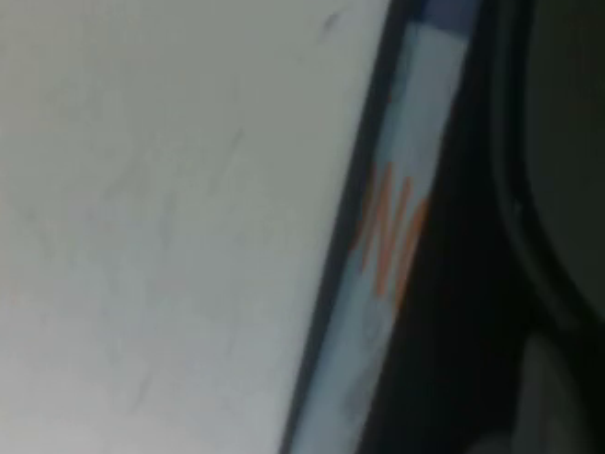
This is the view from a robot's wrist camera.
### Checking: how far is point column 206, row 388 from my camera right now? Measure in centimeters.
20.4

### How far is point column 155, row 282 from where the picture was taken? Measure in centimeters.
19.9

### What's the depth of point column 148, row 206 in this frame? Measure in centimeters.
19.6

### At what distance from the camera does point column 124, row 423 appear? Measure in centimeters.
20.3

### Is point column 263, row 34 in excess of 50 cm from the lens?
No

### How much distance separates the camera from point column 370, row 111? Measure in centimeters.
19.8

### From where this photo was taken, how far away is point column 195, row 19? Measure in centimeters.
19.0

